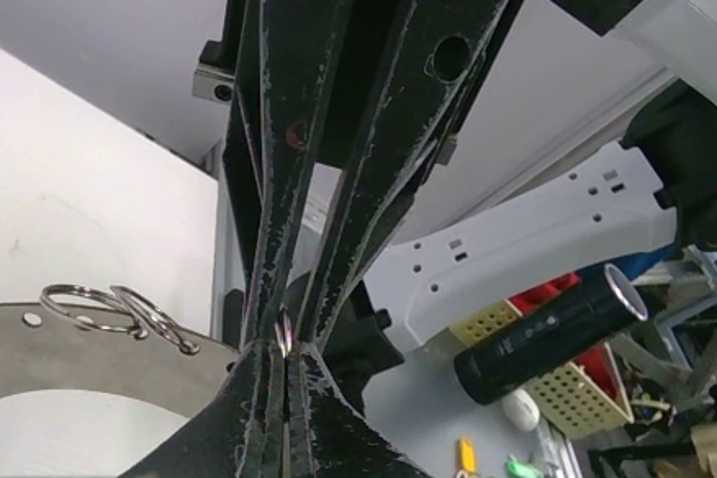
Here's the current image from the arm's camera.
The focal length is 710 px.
- 2 inches: is the black cylinder near (595, 310) wider than that?
- Yes
- At what distance from the camera does the black cylinder near (595, 310) appear?
- Around 29.5 inches
- Tell me how long the black cylinder near (595, 310) is, end to end.
- Around 8.4 inches
- Could you estimate how far the yellow basket near (581, 411) is from the camera?
- Around 36.3 inches
